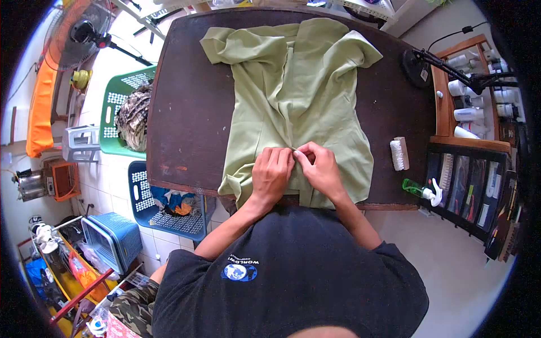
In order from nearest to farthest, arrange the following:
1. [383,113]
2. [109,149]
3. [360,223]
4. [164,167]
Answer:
[360,223] < [383,113] < [164,167] < [109,149]

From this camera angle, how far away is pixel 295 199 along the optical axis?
1.524 ft

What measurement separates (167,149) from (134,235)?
1307mm

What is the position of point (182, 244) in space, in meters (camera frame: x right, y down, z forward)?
(-0.684, 0.644, 1.215)

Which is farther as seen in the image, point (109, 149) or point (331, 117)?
point (109, 149)

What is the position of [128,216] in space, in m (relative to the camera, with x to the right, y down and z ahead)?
(-1.306, 0.475, 1.220)

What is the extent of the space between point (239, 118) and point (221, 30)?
268 millimetres

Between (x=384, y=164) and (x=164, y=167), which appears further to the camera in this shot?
(x=164, y=167)

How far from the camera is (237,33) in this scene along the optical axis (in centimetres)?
36.5

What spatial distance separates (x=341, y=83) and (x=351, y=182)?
269 mm

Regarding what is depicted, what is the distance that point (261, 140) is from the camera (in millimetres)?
420

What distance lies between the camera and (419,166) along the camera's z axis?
38.8 centimetres

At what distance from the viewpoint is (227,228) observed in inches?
15.44

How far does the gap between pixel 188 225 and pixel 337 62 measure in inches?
42.86

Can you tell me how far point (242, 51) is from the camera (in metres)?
0.37

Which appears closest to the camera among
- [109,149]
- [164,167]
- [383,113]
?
[383,113]

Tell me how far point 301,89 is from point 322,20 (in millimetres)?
231

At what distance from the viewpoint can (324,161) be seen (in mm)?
349

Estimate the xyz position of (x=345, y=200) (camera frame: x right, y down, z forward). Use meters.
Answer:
(0.174, 0.073, 0.342)

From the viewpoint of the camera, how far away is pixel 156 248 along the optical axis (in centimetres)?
127.3

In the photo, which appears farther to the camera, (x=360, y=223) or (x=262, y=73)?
(x=262, y=73)

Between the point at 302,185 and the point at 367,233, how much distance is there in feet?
0.68

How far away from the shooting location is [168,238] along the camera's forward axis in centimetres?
123.2
